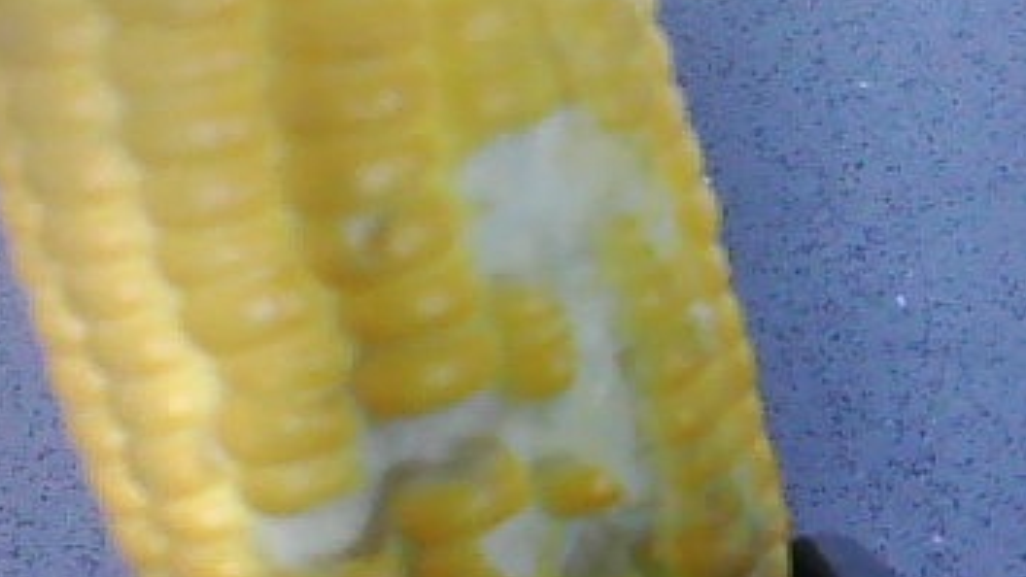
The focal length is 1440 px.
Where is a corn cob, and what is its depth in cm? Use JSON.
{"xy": [345, 167], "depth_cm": 8.1}
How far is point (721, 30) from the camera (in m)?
0.541
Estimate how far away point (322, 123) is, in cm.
8.1
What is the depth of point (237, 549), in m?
0.089
